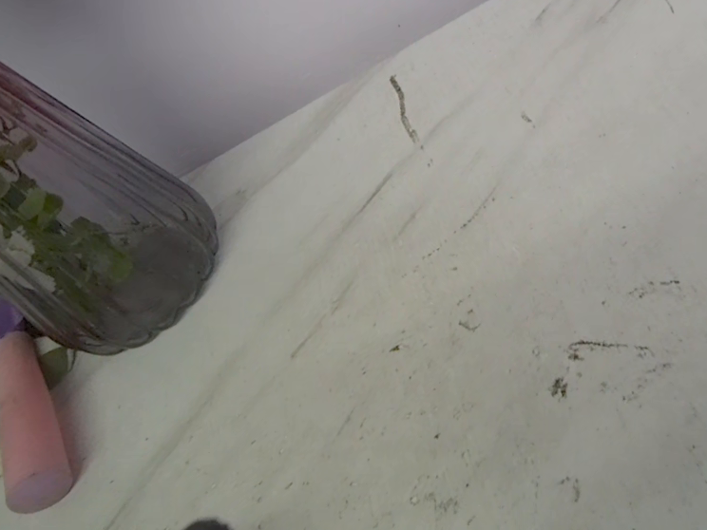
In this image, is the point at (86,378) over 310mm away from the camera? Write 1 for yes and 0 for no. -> 1
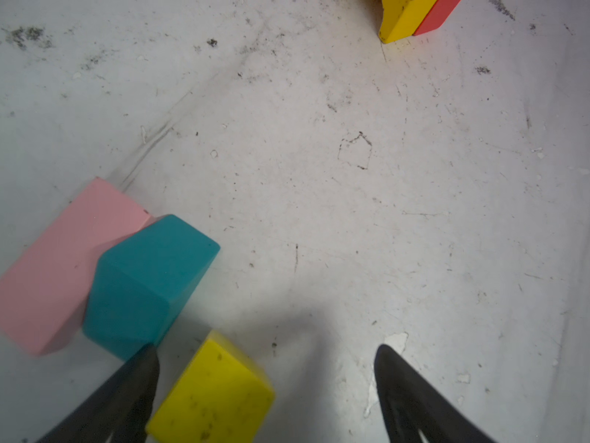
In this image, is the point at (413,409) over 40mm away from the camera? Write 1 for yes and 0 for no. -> 1
